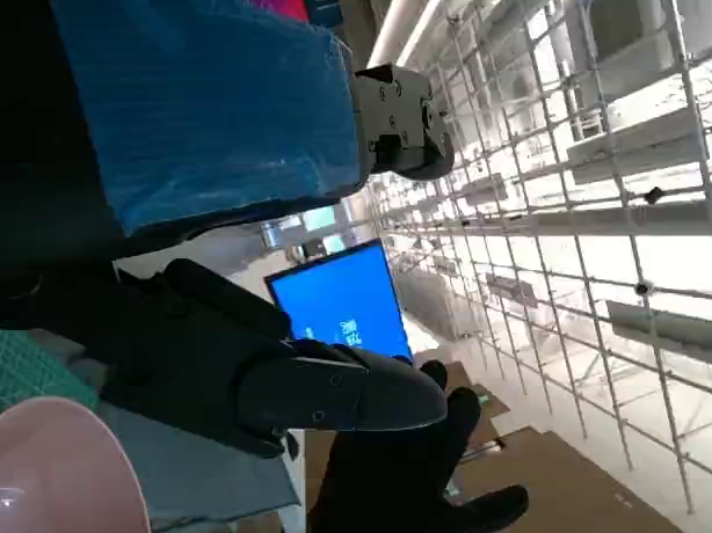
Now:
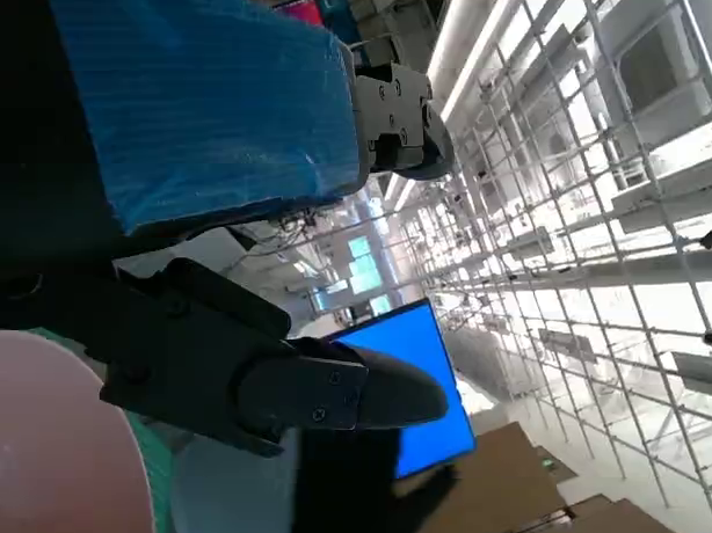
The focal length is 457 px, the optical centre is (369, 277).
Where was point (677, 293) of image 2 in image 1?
[618, 245]
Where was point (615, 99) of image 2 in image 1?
[581, 44]
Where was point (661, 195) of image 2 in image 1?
[614, 148]
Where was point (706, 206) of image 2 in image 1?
[654, 162]
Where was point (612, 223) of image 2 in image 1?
[565, 173]
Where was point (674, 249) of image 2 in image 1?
[620, 203]
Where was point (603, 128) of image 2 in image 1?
[566, 75]
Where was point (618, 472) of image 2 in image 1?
[546, 407]
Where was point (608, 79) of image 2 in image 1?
[576, 22]
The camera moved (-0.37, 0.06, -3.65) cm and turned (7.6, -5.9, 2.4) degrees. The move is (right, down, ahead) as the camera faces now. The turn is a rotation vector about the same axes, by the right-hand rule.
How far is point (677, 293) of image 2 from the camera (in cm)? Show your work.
Match in image 1: (618, 245)
Lens distortion: small
Corrected for the turn = (618, 245) rotated by (-7.6, 5.9, -2.4) degrees = (682, 294)
Disparity in x = 682 - 677 = 5 px, too small to triangulate
Estimated depth ≈ 335.8 cm
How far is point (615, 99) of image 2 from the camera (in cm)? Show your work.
Match in image 1: (581, 44)
Lens distortion: small
Corrected for the turn = (581, 44) rotated by (-7.6, 5.9, -2.4) degrees = (618, 97)
Disparity in x = 618 - 615 = 3 px, too small to triangulate
Estimated depth ≈ 321.4 cm
